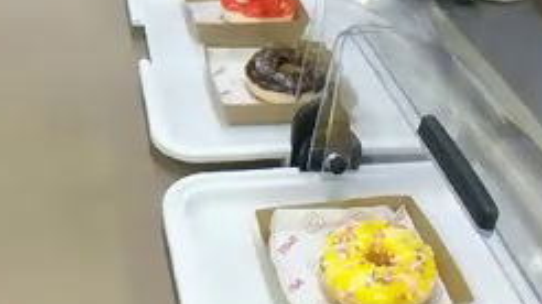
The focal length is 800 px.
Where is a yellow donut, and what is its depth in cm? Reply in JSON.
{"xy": [377, 263], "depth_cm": 62.1}
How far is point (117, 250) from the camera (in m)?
0.66
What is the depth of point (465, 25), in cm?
305.3
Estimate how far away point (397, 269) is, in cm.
59.4
